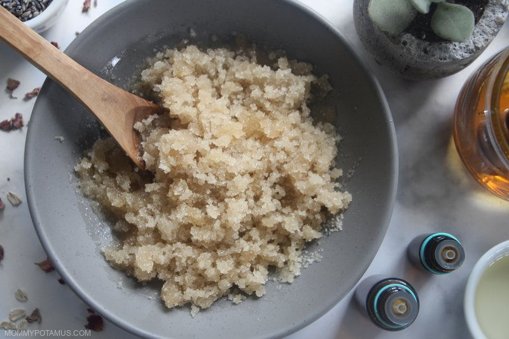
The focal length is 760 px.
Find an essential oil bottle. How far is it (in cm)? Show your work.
Location: (387, 302)
Edges: (357, 287), (417, 315)
Apparent span = sqrt((417 - 357)**2 + (315 - 287)**2) = 66 px
True span ~ 3.2 cm
Distance from the camera = focal length * true span / apparent span = 760 * 3.2 / 66 = 36.8 cm
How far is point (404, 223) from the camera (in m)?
0.397
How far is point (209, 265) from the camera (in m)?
0.355
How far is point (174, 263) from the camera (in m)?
0.362
